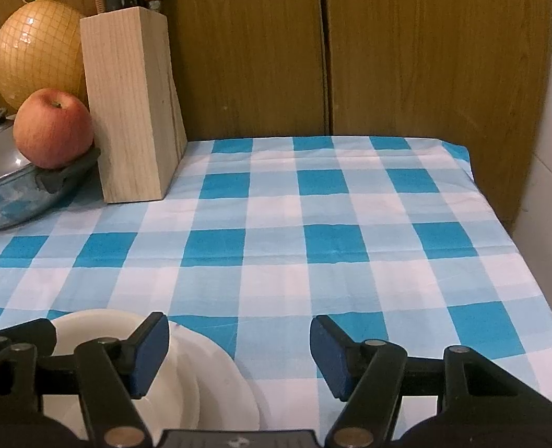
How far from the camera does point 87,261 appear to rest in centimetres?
35.2

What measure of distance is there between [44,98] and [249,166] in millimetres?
261

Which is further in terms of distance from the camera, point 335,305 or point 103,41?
point 103,41

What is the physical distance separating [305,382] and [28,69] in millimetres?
418

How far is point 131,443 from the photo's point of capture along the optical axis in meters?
0.052

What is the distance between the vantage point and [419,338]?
270 mm

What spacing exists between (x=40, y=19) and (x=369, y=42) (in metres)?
0.416

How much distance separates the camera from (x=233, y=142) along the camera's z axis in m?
0.554

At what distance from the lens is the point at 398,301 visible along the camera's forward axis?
30.2 cm

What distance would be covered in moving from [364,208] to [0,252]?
16.20 inches

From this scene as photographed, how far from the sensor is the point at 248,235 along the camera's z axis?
0.377 metres

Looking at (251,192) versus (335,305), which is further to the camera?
(251,192)

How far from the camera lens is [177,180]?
471 millimetres

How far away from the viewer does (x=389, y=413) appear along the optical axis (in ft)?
0.213

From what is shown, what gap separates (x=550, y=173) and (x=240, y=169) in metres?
0.503

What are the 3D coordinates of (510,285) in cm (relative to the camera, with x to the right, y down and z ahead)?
(21.4, 5.3, 30.6)

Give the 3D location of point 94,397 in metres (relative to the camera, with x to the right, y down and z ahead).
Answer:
(-0.034, 0.034, 0.065)

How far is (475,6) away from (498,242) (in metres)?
0.339

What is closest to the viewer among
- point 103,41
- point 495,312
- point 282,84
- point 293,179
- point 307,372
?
point 307,372

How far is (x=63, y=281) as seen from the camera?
32.8 centimetres

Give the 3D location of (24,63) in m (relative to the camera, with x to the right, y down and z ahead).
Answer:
(-0.274, -0.183, 0.343)

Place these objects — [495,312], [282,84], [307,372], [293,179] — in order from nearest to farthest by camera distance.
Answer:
1. [307,372]
2. [495,312]
3. [293,179]
4. [282,84]
